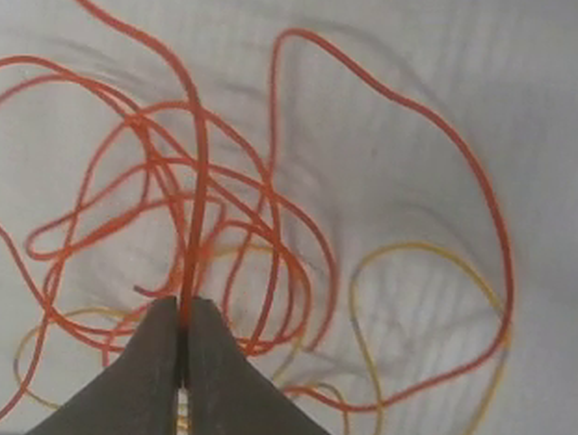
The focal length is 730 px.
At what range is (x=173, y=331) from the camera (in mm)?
122

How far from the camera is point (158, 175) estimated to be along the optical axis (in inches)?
8.96

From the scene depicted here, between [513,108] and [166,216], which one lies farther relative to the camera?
[166,216]

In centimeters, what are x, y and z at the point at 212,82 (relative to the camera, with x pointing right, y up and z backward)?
(-2.3, 4.1, -21.7)

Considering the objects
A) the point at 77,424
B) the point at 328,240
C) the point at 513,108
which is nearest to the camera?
the point at 77,424

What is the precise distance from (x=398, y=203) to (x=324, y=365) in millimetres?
55

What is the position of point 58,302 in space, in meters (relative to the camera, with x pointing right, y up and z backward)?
(-0.082, -0.029, -0.250)

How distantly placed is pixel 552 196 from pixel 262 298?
0.085 meters

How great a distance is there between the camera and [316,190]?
0.697ft

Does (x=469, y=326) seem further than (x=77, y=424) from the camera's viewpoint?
Yes

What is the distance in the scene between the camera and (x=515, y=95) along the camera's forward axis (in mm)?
192

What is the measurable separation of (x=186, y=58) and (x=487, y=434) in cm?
13.9

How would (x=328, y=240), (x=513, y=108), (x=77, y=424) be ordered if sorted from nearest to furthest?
(x=77, y=424)
(x=513, y=108)
(x=328, y=240)

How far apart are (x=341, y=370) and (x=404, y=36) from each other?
0.097 meters

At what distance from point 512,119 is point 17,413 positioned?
202 mm

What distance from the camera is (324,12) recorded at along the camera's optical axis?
203mm

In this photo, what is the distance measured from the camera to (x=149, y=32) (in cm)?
22.0

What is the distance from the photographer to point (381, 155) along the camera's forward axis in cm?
20.5

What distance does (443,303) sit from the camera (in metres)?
0.207

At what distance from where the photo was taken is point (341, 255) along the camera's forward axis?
214 mm

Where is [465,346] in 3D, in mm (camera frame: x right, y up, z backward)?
(49, -35, -208)

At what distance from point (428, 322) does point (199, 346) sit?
0.111 metres
